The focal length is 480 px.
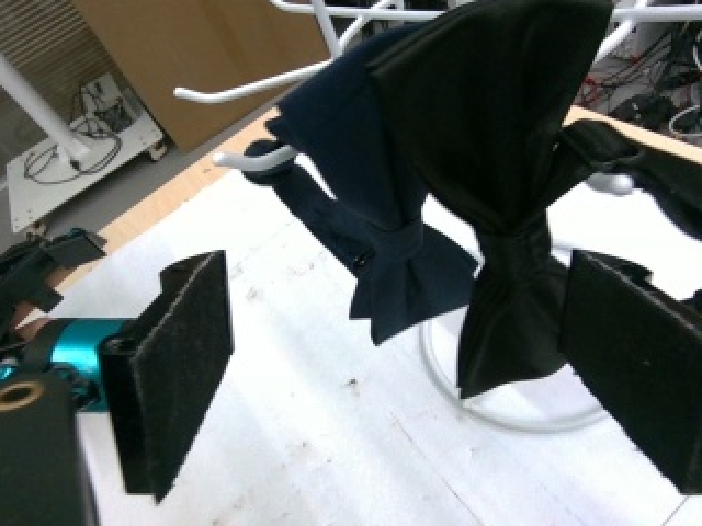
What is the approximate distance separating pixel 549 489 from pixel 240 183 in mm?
400

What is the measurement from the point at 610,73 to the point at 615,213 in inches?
52.28

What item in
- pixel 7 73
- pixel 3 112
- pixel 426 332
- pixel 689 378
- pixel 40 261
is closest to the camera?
pixel 689 378

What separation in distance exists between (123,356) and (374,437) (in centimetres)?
24.8

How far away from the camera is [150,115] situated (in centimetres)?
197.4

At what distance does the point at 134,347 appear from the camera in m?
0.07

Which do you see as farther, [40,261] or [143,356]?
[40,261]

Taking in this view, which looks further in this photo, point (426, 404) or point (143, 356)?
point (426, 404)

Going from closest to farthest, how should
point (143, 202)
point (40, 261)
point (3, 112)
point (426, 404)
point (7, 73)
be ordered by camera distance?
1. point (426, 404)
2. point (40, 261)
3. point (143, 202)
4. point (7, 73)
5. point (3, 112)

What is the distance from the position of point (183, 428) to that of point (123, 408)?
0.047ft

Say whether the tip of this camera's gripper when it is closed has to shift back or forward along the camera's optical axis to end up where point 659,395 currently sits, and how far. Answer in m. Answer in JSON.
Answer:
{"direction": "back", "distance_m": 0.038}

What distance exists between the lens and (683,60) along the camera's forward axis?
126.1 cm

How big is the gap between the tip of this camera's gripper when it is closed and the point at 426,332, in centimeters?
21.6

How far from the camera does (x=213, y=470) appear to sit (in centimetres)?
31.2

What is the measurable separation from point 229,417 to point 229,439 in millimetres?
16

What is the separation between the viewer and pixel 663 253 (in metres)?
0.30

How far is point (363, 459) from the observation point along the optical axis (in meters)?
0.28

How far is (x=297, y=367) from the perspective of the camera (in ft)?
1.12

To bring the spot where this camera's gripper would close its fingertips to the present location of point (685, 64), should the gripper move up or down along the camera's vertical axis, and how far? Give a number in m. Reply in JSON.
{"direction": "up", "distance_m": 0.536}

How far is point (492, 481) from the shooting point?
256mm

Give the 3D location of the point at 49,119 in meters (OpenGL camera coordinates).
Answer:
(-1.207, 0.575, -1.879)

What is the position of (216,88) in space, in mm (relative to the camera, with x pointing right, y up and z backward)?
(-542, 700, -1900)

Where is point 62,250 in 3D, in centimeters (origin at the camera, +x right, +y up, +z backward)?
(-21.7, 0.9, -35.3)

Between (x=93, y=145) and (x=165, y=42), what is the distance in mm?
601

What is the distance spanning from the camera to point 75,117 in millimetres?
2228

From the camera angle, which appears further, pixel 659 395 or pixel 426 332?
pixel 426 332

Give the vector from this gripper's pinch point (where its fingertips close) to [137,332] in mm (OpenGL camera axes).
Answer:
(-41, -2, 40)
